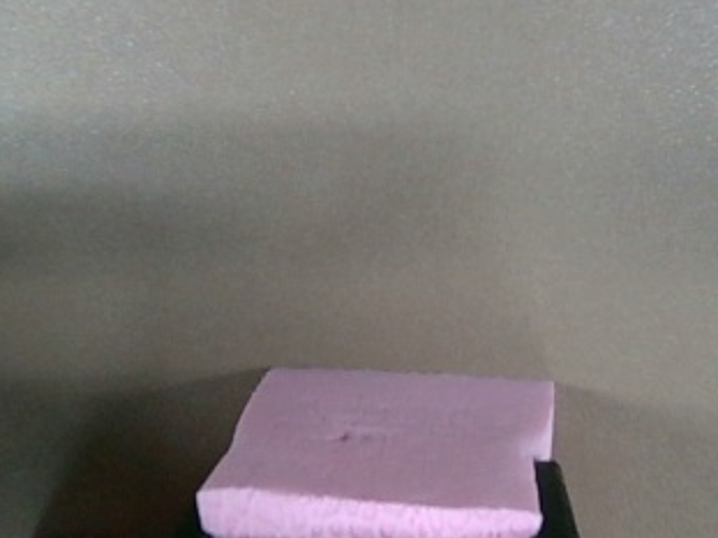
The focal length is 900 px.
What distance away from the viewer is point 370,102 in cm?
18.0

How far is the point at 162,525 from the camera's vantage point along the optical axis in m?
0.205

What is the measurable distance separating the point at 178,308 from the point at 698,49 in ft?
0.394

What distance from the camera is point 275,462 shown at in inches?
5.66

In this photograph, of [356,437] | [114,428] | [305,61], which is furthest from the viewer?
[114,428]

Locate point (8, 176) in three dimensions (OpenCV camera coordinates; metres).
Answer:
(-0.074, -0.020, 0.196)

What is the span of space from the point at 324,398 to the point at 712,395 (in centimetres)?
8.0

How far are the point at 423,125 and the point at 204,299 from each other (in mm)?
59

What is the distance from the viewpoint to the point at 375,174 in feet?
0.599

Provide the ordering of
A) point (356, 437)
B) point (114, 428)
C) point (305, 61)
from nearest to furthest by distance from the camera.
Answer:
point (356, 437), point (305, 61), point (114, 428)

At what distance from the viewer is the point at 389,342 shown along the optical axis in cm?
18.9

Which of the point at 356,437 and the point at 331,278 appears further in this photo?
the point at 331,278

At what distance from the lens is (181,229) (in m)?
0.191

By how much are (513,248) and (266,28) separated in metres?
0.067

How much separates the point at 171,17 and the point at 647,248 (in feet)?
0.356

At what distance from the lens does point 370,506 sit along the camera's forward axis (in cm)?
13.1

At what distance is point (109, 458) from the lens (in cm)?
20.4

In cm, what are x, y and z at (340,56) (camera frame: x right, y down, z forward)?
(-0.4, -4.3, 17.9)

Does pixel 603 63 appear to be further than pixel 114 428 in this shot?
No

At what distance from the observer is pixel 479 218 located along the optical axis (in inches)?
7.15

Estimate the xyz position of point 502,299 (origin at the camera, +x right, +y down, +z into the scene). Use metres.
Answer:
(0.030, 0.006, 0.184)

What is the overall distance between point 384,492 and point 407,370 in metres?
0.058

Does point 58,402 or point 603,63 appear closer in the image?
point 603,63
